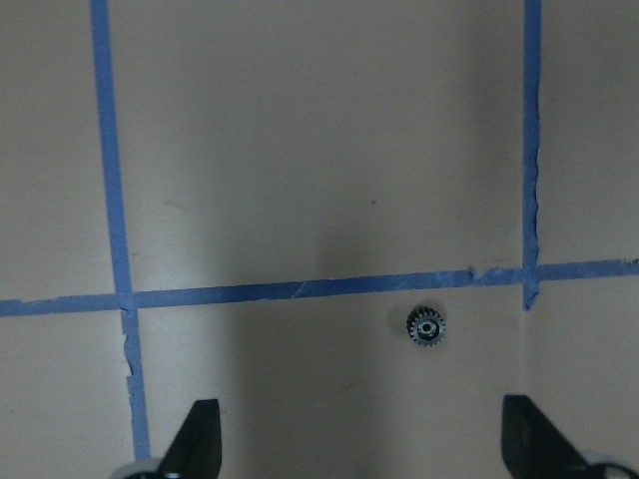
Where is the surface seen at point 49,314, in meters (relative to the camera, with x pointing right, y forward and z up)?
(-0.155, 0.261, -0.043)

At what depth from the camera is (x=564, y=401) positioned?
269 mm

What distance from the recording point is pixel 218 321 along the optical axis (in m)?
0.262

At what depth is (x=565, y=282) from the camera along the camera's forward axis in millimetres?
261

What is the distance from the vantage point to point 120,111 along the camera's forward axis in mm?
248

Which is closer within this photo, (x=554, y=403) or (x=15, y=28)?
(x=15, y=28)

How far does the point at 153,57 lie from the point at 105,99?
1.35 inches

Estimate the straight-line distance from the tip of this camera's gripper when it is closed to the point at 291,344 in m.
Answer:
0.108

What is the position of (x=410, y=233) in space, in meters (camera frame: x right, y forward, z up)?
(0.048, 0.257, 0.003)

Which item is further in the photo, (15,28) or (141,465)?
(141,465)

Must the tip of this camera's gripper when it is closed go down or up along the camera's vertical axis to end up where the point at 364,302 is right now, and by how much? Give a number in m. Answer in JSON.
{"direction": "up", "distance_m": 0.022}

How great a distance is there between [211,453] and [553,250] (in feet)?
0.694

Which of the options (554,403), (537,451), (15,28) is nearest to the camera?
(537,451)

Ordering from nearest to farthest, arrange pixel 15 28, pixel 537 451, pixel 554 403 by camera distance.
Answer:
1. pixel 537 451
2. pixel 15 28
3. pixel 554 403

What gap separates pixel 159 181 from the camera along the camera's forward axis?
0.253 metres

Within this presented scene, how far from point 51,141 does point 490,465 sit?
31.1 centimetres

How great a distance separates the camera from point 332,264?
25.9 cm

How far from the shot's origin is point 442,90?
249mm

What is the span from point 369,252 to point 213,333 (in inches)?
3.94

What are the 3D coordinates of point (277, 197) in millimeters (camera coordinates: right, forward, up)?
(-26, 254, 23)

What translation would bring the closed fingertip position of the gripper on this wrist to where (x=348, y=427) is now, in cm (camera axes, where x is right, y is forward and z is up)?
(0.3, 11.0, -5.2)

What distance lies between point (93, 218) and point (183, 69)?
0.095 m

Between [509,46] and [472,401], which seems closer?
[509,46]

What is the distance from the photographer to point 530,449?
0.125m

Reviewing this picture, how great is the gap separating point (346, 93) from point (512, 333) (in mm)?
164

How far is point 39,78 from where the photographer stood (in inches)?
9.68

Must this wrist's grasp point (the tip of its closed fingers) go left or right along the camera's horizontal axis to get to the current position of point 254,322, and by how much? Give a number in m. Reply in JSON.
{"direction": "left", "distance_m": 0.051}
